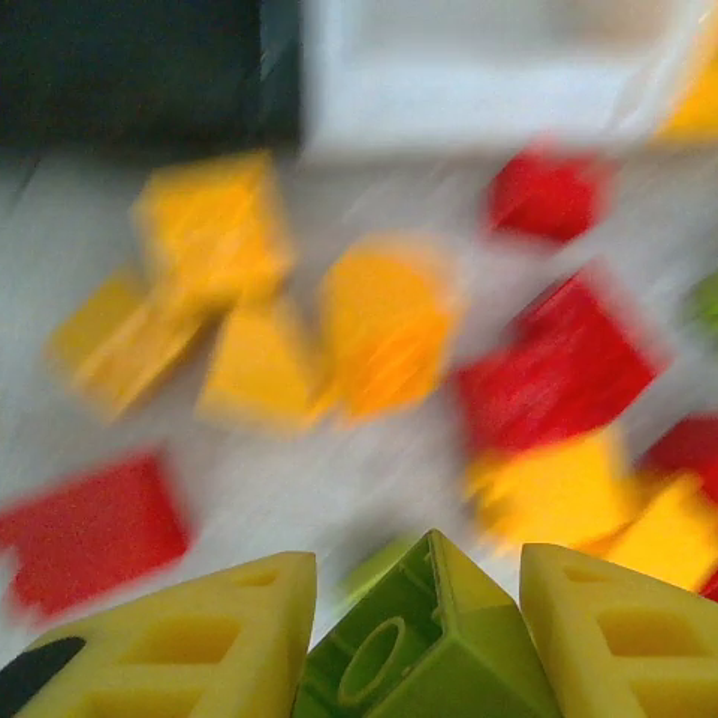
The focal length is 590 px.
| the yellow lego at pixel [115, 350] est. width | 1.2 inches |
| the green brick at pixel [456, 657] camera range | 2.8 inches |
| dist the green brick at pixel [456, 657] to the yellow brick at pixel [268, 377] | 4.2 inches |
